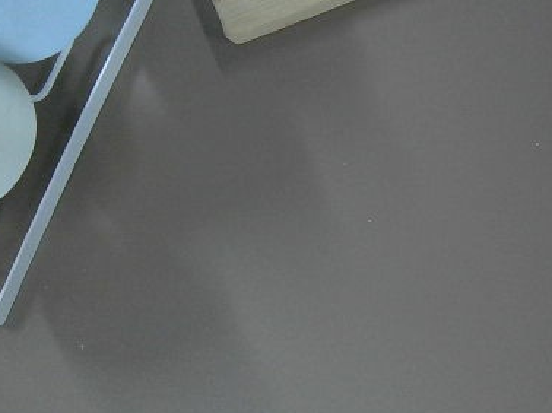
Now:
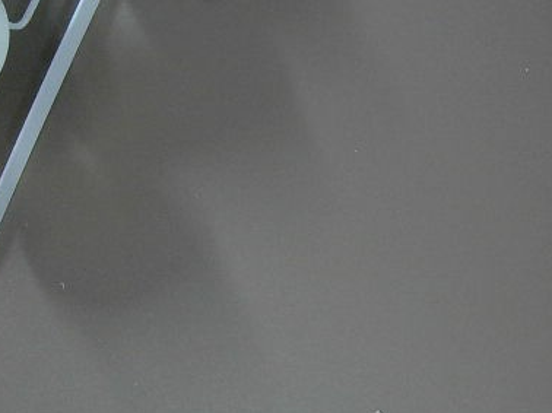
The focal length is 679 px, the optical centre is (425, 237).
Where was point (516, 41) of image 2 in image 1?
[526, 116]
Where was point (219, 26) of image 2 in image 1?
[236, 98]
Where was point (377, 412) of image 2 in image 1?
out of view
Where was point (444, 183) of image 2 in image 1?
[455, 252]
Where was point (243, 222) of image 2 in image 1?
[258, 288]
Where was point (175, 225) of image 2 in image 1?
[192, 290]
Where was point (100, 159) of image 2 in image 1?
[118, 225]
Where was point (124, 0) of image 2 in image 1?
[143, 71]
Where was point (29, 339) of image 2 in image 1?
[49, 398]
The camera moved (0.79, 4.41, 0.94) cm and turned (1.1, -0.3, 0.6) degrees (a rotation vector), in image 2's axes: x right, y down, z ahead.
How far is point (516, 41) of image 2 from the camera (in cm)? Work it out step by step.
In image 1: (526, 116)
Lens distortion: small
Without the rotation = (526, 116) rotated by (-1.1, 0.3, -0.6) degrees = (528, 128)
Disparity in y = 128 - 41 = 87 px
Pixels from centre = 128 - 237 = -109 px
Depth = (focal length * move down - pixels from centre * move ahead) / disparity = (679 * 4.41 - (-109) * 0.94) / 87 = (2994.39 - (-102.46)) / 87 = 3096.85 / 87 = 35.6 cm
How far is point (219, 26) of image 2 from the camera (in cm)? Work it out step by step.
In image 1: (236, 98)
Lens distortion: small
Without the rotation = (236, 98) rotated by (-1.1, 0.3, -0.6) degrees = (239, 114)
Disparity in y = 114 - 26 = 88 px
Pixels from centre = 114 - 237 = -123 px
Depth = (focal length * move down - pixels from centre * move ahead) / disparity = (679 * 4.41 - (-123) * 0.94) / 88 = (2994.39 - (-115.62)) / 88 = 3110.01 / 88 = 35.3 cm
